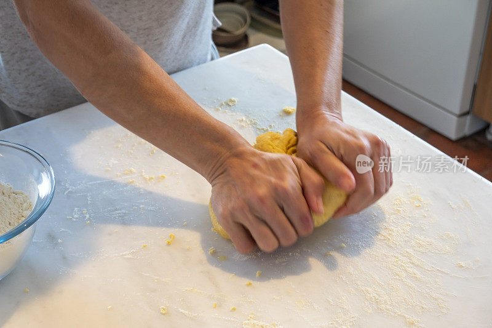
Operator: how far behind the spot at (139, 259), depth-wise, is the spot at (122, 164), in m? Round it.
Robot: 0.14
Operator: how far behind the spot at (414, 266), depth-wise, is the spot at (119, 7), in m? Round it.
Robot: 0.21
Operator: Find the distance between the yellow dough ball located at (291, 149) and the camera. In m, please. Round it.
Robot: 0.93
